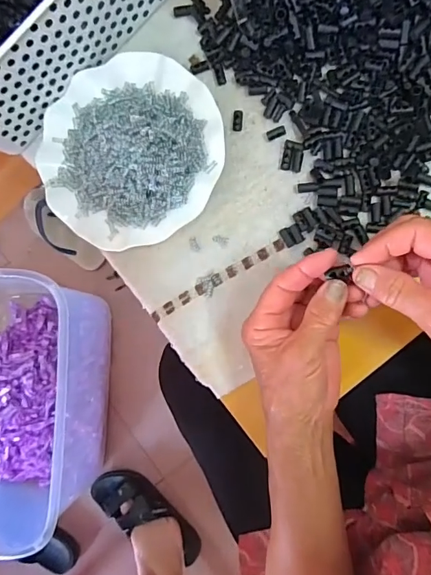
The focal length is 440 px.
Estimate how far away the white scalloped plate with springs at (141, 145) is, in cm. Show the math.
Opposite edges: (127, 52), (127, 250)
Physical size ≈ 18.9 cm
Size in the image = 250 − 52 = 198 px
Distance from the camera = focal length × physical size ÷ size in the image = 440 × 18.9 ÷ 198 = 42.0 cm
